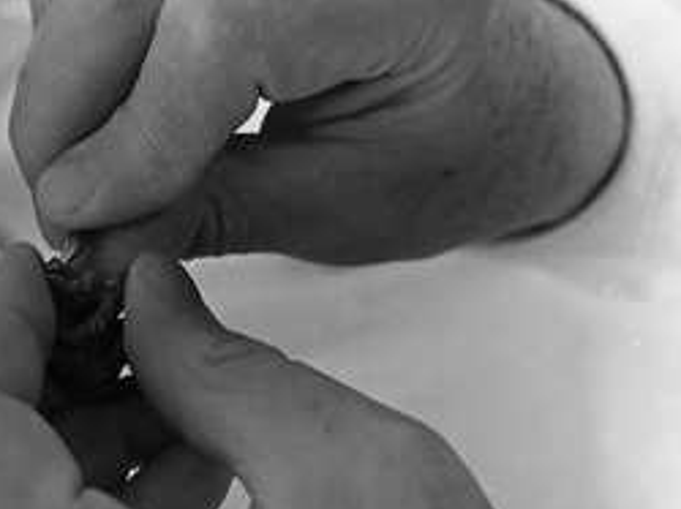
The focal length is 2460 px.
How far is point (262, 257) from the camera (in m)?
0.457
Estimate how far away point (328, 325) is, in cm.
45.8
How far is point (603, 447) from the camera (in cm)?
44.6
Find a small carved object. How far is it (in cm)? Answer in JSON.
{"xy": [85, 330], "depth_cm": 38.7}
